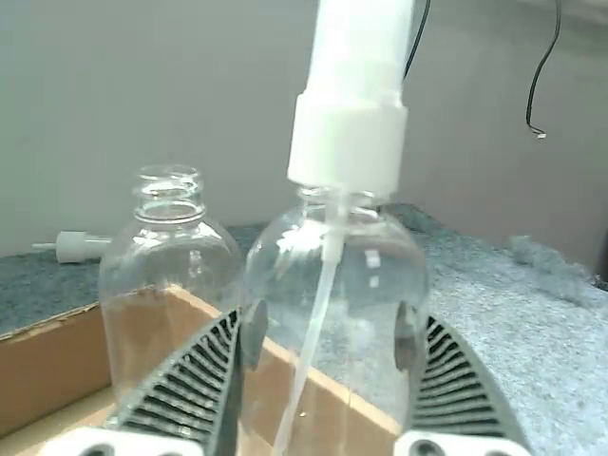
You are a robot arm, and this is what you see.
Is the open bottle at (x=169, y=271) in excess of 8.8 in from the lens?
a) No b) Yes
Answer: a)
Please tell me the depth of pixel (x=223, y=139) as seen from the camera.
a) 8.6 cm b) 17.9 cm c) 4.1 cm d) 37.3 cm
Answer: d)
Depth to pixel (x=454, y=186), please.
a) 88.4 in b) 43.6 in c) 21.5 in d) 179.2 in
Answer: c)
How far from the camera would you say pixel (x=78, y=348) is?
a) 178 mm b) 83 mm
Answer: a)
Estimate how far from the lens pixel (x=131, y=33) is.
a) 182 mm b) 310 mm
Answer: b)
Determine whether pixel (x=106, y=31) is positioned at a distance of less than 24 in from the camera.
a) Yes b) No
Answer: a)
